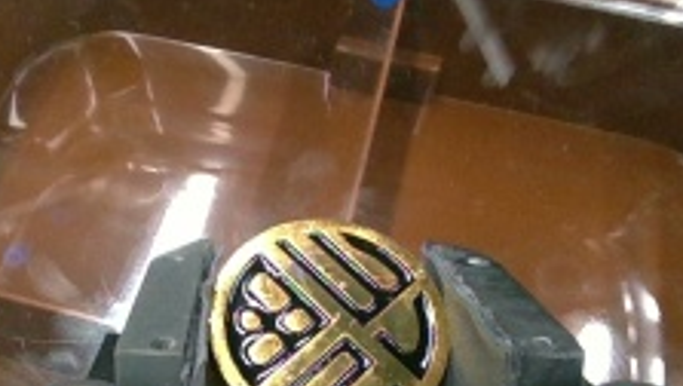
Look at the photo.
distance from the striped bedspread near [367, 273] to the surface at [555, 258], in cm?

no striped bedspread in this image

Could you estimate how far the surface at [476, 381] is from the camera, in cm?

8.3

Is the surface at [623, 203] less than 10 cm out from the lens? (Y/N)

N

